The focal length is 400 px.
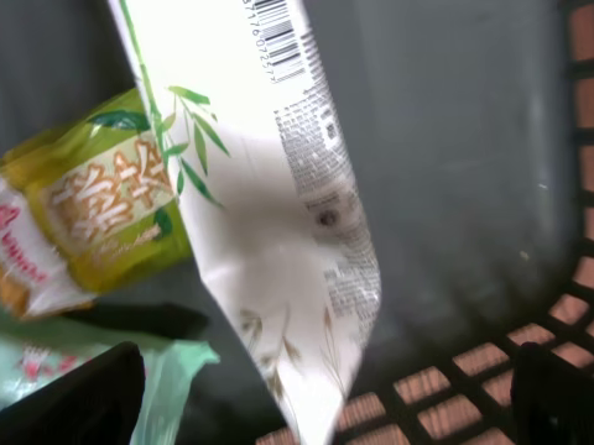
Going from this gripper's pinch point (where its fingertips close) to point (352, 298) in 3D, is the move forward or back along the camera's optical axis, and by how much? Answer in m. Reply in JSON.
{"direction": "forward", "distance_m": 0.057}

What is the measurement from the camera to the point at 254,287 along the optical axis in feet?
0.486

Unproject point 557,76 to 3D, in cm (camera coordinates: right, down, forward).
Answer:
(14.3, -8.1, 21.1)

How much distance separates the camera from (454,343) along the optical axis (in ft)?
0.716

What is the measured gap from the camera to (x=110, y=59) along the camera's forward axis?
167 mm

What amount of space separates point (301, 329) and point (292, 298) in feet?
0.039

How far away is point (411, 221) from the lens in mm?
212

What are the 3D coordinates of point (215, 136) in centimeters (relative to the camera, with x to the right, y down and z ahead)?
(-2.4, -2.6, 12.2)

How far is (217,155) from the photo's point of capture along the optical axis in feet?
0.409

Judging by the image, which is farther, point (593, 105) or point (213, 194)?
point (593, 105)

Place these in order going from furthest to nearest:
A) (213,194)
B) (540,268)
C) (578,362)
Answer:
(540,268) → (578,362) → (213,194)

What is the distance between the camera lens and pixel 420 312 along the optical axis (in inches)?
8.61

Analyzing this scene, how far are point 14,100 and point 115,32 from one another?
0.154 feet

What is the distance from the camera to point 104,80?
168mm

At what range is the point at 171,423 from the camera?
16.5cm

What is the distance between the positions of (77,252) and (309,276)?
8.1 centimetres

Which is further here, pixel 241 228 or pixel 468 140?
pixel 468 140

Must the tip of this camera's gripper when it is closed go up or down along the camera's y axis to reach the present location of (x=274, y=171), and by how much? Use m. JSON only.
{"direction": "up", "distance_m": 0.050}

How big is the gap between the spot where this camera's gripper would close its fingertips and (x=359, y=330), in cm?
6.2

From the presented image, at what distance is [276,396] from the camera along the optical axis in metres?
0.149

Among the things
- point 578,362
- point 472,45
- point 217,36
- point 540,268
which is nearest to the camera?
point 217,36

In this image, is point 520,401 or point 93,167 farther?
point 93,167

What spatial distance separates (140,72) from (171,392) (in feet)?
0.397

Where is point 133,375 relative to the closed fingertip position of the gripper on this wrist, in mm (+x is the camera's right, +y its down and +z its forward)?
(-44, 2, 2)

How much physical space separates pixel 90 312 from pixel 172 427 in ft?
0.197

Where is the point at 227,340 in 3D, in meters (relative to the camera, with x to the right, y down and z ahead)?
(-0.033, 0.057, 0.195)
